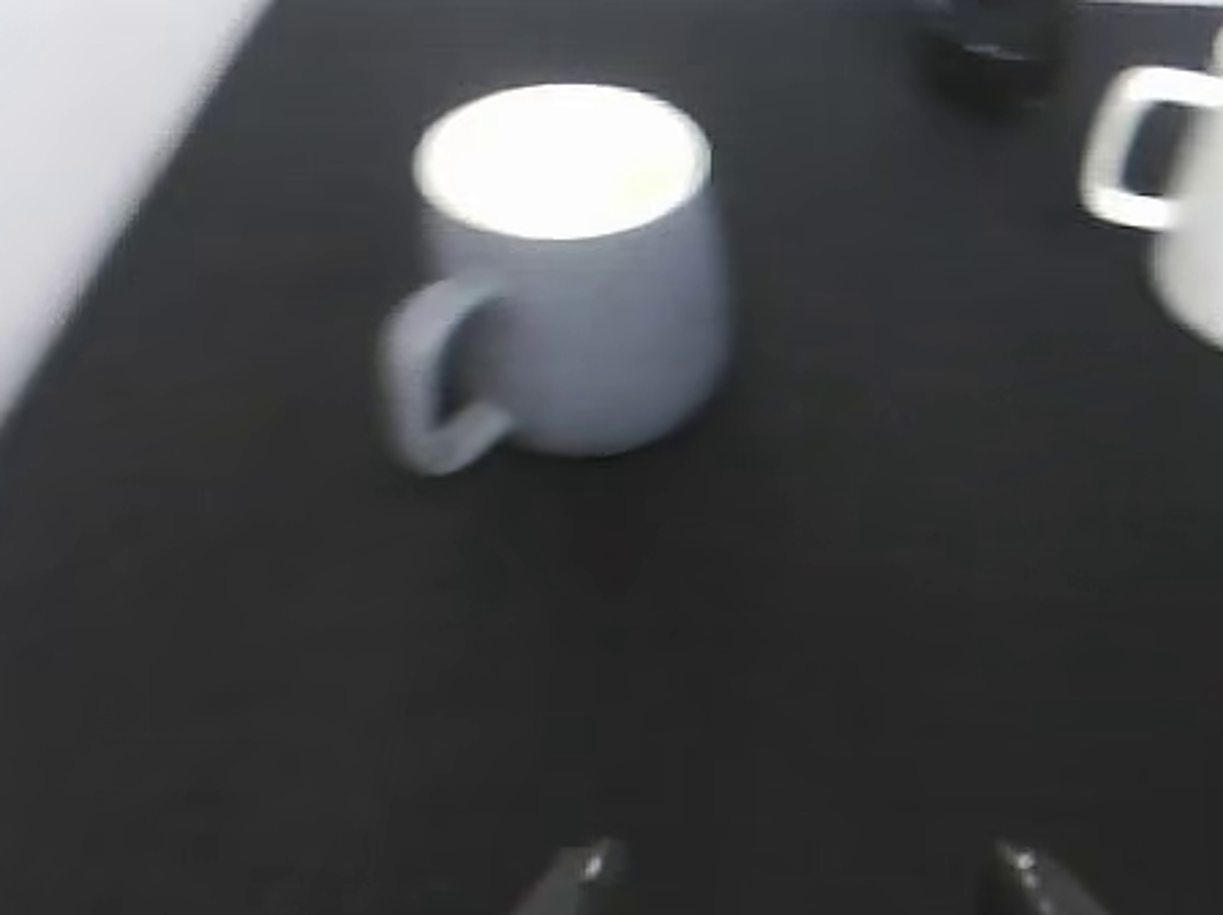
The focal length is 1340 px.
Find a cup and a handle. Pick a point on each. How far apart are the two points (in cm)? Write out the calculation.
Cup: pixel (573, 303), depth ~ 36.6 cm
Handle: pixel (1137, 91), depth ~ 44.4 cm
Gap across the image ~ 19.4 cm
Depth gap = 44.4 - 36.6 = 7.8 cm
Straight-line distance = sqrt(gap across the image**2 + depth gap**2) = sqrt(19.4**2 + 7.8**2) = 20.9 cm
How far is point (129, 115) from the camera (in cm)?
53.1
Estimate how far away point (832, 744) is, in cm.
34.1
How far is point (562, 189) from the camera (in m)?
0.401
